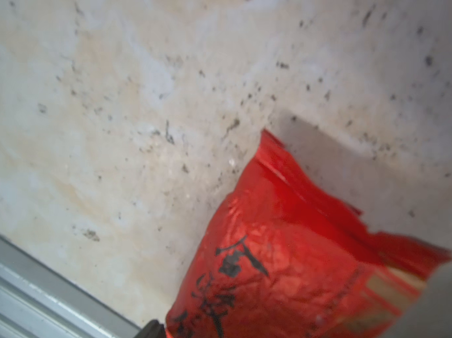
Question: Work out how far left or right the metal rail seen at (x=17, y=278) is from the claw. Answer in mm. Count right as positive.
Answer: -123

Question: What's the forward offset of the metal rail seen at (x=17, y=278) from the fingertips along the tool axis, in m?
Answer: 0.025

